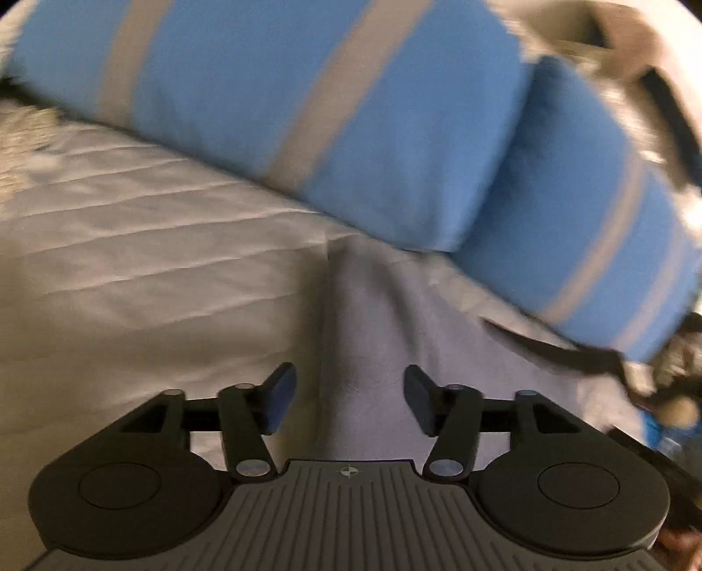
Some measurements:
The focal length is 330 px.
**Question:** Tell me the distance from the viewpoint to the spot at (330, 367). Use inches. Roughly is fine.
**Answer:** The camera is separated from the spot at (330, 367) by 7 in.

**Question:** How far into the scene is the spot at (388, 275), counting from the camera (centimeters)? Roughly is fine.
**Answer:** The spot at (388, 275) appears at a camera distance of 25 cm.

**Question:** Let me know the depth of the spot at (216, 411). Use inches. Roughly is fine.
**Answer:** The distance from the camera to the spot at (216, 411) is 3 in.

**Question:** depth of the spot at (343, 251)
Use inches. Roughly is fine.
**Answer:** The range from the camera to the spot at (343, 251) is 10 in.

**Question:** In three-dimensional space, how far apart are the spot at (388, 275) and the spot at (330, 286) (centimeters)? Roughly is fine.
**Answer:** A string stretched from the spot at (388, 275) to the spot at (330, 286) would measure 5 cm.

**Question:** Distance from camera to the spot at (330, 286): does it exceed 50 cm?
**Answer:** No

